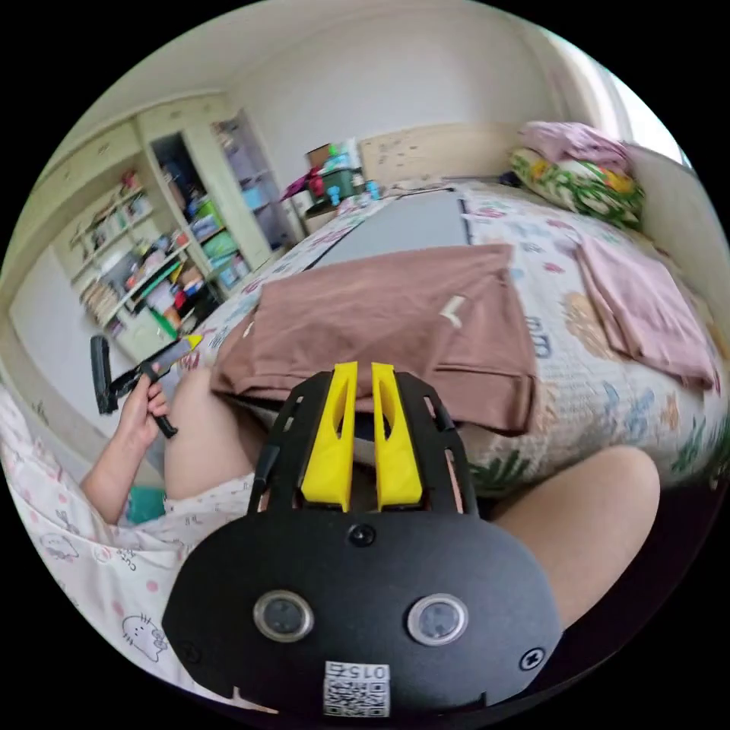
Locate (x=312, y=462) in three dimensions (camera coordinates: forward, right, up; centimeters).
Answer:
(6.8, -1.6, -3.1)

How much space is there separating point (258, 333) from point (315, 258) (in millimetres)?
535

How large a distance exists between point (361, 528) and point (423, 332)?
0.906 feet

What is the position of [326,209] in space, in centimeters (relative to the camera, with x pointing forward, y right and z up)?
(216.2, -40.4, 197.7)

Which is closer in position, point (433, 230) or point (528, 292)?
point (528, 292)

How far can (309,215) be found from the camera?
2258 mm

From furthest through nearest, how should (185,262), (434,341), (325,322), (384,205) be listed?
(185,262)
(384,205)
(325,322)
(434,341)

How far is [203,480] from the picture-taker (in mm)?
321

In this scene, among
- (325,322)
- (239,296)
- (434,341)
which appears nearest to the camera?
(434,341)

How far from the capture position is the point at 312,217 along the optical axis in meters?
2.230

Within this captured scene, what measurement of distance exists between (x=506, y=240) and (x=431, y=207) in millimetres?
640

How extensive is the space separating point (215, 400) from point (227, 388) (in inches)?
2.45

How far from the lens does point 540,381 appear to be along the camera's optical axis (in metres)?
0.236

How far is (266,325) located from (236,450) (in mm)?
289

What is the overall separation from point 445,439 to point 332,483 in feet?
0.144

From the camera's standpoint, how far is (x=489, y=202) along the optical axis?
0.870 m

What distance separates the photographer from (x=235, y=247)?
102.42 inches

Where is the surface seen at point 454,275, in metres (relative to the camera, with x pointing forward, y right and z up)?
(0.392, 0.197, 0.198)

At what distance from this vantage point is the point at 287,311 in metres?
0.472

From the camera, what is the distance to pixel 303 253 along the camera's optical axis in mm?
1007

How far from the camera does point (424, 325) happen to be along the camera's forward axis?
0.294 m

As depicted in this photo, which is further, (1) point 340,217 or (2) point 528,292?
(1) point 340,217

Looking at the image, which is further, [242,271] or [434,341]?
[242,271]
